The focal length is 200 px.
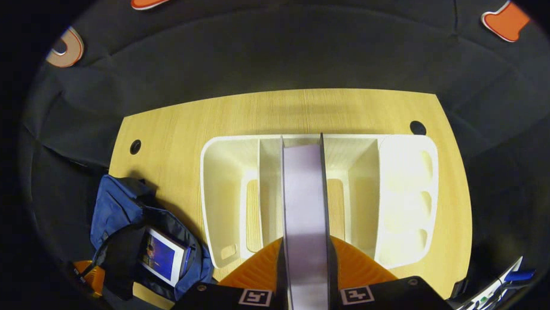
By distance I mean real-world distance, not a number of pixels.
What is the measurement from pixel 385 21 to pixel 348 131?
30.0 centimetres

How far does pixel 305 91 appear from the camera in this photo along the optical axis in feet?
1.564

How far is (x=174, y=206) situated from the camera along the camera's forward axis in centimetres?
43.0

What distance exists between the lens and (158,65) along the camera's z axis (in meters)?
0.301

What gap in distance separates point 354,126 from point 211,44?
1.222 ft

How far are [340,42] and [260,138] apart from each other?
0.228 meters

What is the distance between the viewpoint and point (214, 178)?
0.943 feet

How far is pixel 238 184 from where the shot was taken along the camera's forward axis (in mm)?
397

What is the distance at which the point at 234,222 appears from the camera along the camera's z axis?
364 millimetres

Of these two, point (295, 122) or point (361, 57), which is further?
point (295, 122)

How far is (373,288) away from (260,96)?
504 mm

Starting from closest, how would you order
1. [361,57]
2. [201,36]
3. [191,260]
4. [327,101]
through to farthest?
[201,36] → [361,57] → [191,260] → [327,101]

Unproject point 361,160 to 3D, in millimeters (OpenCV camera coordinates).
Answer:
(144, 11, 296)

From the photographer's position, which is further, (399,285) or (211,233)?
(211,233)

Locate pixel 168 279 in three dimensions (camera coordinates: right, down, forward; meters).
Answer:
(-0.286, 0.349, 0.327)

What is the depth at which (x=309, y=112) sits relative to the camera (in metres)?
0.457

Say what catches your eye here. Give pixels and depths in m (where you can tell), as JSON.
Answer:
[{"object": "open schoolbag", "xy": [116, 215]}, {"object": "shelf", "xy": [227, 201], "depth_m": 0.336}]

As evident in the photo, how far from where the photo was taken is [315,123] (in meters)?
0.446
